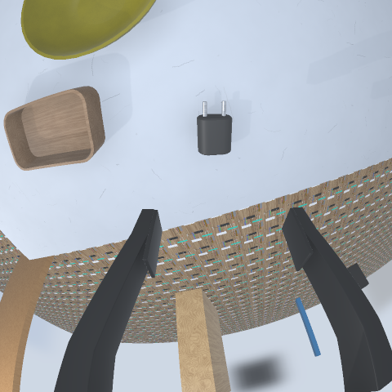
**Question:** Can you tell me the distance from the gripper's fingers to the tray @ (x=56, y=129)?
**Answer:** About 0.21 m.

